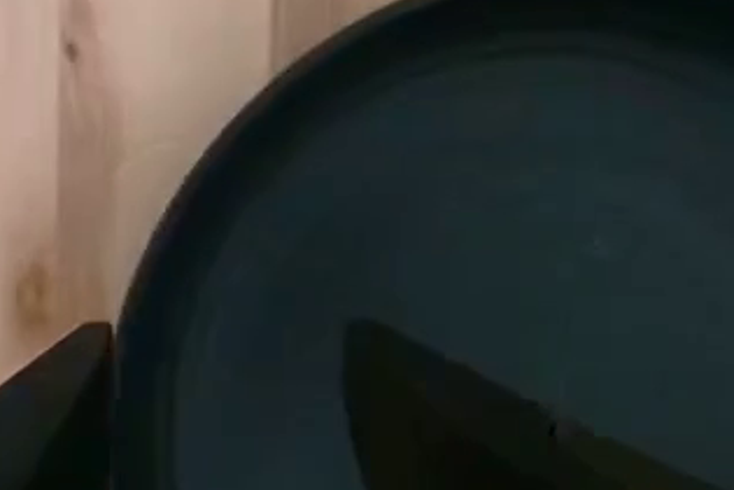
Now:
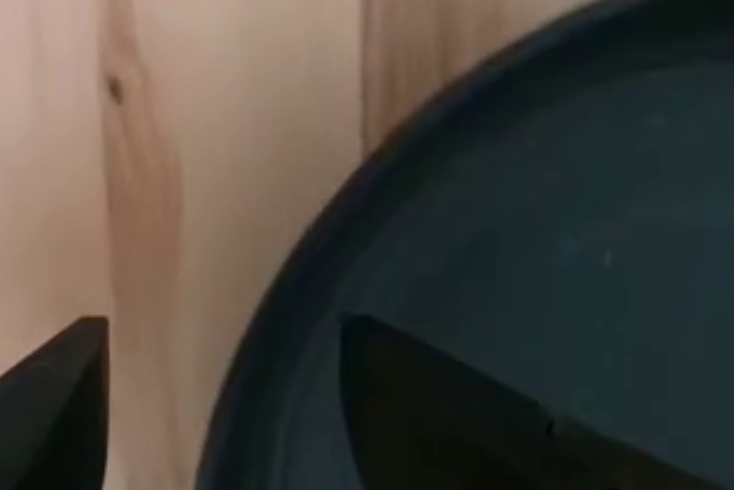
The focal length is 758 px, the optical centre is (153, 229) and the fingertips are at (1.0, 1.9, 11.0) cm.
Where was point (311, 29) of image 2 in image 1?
[230, 9]
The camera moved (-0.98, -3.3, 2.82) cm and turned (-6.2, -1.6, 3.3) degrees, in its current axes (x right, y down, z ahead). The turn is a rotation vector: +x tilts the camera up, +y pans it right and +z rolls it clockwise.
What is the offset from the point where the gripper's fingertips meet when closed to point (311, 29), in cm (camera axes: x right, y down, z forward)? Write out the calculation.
Match in image 1: (230, 9)
Lens distortion: small
With the camera's turn undone = (230, 9) rotated by (6.2, 1.6, -3.3) degrees = (239, -89)
Shift in y = -89 − 29 = -118 px
Pixels from centre = -89 − 229 = -318 px
Depth = (focal length × move down − pixels from centre × move ahead) / shift = (758 × (-3.3) − (-318) × 2.82) / (-118) = (-2501.4 − (-896.76)) / (-118) = -1604.64 / (-118) = 13.6 cm
Right of the camera = (x − centre x) × depth / focal length = (311 − 153) × 13.6 / 758 = 2.8 cm
Down from the camera = (y − centre y) × depth / focal length = (29 − 229) × 13.6 / 758 = -3.6 cm
Offset = (right, down, depth) − fingertips = (2.8, -3.6, 13.6) − (1.0, 1.9, 11.0) = (1.8, -5.5, 2.6) cm
Between the fingers? no
